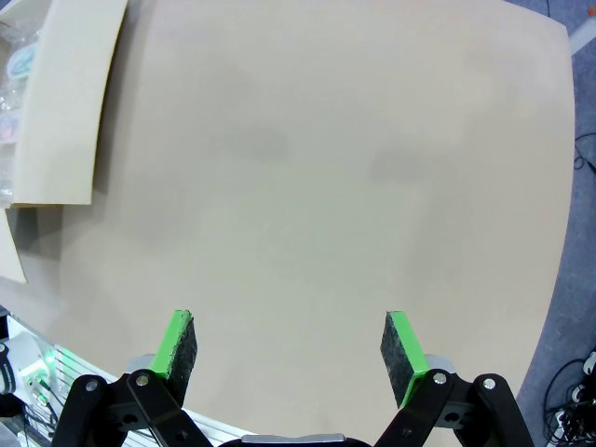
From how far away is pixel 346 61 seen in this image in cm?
35.2

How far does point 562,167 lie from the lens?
26.4 cm

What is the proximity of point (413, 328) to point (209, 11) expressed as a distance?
1.642ft

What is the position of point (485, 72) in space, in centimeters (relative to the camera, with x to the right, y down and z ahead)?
(20.4, -17.1, 29.1)

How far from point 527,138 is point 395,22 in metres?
0.194

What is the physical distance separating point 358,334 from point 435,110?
0.844 feet

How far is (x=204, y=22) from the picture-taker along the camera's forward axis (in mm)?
411

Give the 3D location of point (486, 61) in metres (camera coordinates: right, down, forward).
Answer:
(0.206, -0.184, 0.288)

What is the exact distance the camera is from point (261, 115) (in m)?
0.391

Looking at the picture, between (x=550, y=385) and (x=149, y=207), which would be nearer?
(x=149, y=207)

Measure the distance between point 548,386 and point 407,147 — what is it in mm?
1360

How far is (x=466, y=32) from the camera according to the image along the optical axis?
29.4 centimetres

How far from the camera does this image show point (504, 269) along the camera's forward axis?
297mm

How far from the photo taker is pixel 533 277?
11.16 inches

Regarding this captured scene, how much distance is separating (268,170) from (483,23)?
1.018ft

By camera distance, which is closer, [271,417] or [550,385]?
[271,417]

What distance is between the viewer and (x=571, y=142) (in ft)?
0.844

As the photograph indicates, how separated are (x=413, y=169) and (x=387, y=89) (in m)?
0.092

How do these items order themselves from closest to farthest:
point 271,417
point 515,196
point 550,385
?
point 515,196 → point 271,417 → point 550,385

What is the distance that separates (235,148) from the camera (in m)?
0.406

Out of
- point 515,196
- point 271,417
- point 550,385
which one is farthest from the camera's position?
point 550,385

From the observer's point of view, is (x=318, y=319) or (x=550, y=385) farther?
(x=550, y=385)

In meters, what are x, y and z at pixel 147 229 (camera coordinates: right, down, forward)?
(-0.210, -0.007, 0.461)
